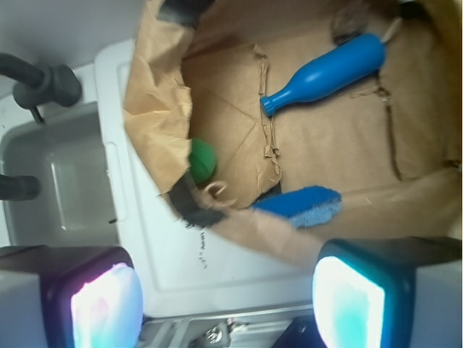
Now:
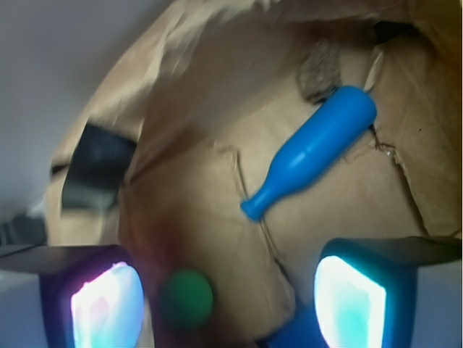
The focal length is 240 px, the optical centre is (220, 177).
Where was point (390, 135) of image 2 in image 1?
[390, 85]
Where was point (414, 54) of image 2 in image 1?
[425, 34]
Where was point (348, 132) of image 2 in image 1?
[359, 65]
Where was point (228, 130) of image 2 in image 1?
[265, 46]
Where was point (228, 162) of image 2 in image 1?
[259, 68]
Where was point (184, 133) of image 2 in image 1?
[230, 36]
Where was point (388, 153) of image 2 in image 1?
[384, 99]
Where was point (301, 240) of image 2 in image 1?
[297, 145]
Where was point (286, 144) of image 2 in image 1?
[310, 61]
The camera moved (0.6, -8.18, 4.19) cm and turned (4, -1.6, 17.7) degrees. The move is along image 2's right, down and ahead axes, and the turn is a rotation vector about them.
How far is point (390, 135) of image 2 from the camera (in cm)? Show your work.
Match in image 1: (390, 85)
Lens distortion: too large to triangulate
Estimated depth ≈ 16.6 cm
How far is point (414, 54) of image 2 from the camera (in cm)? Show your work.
Match in image 1: (425, 34)
Lens distortion: too large to triangulate
Estimated depth ≈ 16.2 cm
